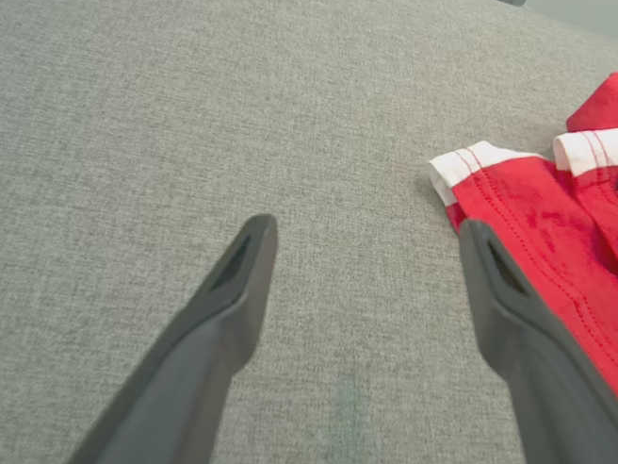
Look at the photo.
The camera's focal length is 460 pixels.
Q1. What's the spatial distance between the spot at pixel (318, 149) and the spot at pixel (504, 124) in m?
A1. 0.112 meters

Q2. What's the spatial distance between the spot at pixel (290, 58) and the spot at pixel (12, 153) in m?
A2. 0.129 meters

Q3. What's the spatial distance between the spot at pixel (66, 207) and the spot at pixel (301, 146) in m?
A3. 0.092 meters

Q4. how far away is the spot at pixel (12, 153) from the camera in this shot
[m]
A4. 0.172 meters

